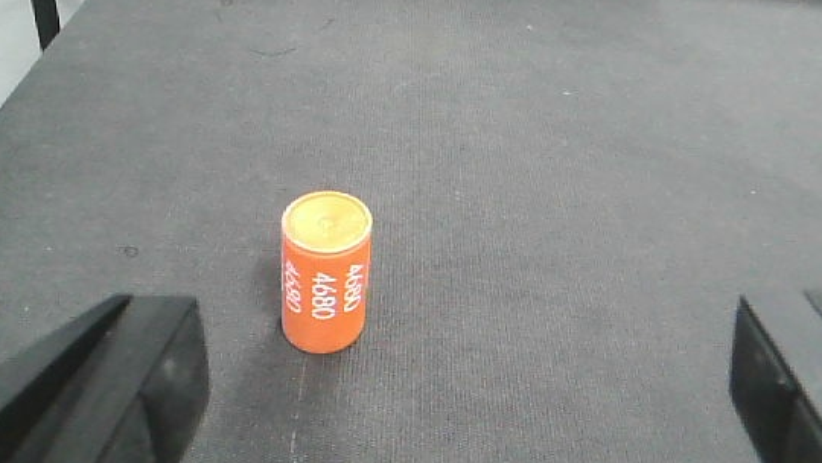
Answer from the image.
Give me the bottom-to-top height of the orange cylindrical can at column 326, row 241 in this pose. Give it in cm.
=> Its top is 7.9 centimetres up.
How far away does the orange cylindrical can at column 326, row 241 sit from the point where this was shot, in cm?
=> Looks like 37.3 centimetres.
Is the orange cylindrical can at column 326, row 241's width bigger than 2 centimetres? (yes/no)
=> Yes
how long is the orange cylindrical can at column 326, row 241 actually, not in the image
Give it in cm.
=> Maybe 8.7 centimetres.
